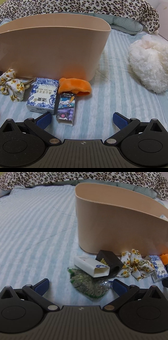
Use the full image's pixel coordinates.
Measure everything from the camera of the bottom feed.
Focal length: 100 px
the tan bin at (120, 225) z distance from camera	139 millimetres
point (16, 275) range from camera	153 millimetres
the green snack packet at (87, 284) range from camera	133 millimetres
